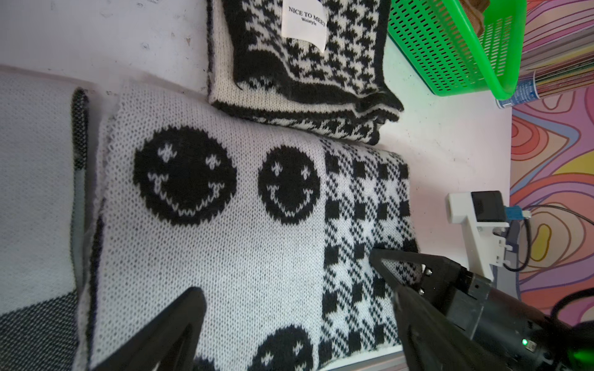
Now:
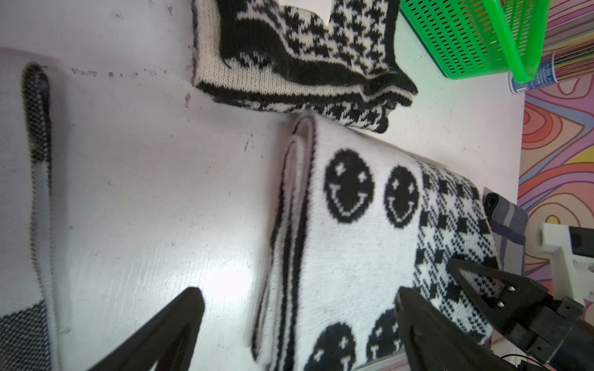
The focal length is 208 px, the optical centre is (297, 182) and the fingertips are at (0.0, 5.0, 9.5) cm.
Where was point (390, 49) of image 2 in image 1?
[379, 71]
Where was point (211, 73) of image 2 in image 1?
[224, 94]
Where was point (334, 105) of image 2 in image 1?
[330, 120]
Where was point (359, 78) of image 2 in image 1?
[351, 97]
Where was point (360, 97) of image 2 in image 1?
[352, 113]
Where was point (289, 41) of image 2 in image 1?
[290, 67]
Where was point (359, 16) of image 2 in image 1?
[351, 44]
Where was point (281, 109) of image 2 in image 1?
[283, 124]
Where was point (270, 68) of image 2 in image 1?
[275, 89]
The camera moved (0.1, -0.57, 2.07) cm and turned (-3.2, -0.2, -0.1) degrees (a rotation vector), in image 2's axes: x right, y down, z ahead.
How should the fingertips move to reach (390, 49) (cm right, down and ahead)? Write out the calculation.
Same point in image 1: (379, 71)
Lens distortion: small
Without the rotation = (379, 71) rotated by (3.2, 0.2, 0.1) degrees = (383, 56)
Parallax in x = 383 − 390 = -7 px, too small to triangulate
Estimated depth ≈ 22.1 cm
Right of the camera ≈ 10.0 cm
Down from the camera ≈ -13.3 cm
Offset = (right, down, depth) − fingertips = (10.0, -13.3, 22.1) − (0.0, 5.0, 9.5) = (10.0, -18.3, 12.6) cm
If I closed now, would that point be between the fingertips? no
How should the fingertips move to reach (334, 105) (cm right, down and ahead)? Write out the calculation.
Same point in image 1: (330, 120)
Lens distortion: small
Without the rotation = (330, 120) rotated by (3.2, 0.2, 0.1) degrees = (331, 107)
Parallax in x = 331 − 334 = -3 px, too small to triangulate
Estimated depth ≈ 19.7 cm
Right of the camera ≈ 3.6 cm
Down from the camera ≈ -6.9 cm
Offset = (right, down, depth) − fingertips = (3.6, -6.9, 19.7) − (0.0, 5.0, 9.5) = (3.6, -11.9, 10.2) cm
If I closed now, would that point be between the fingertips? no
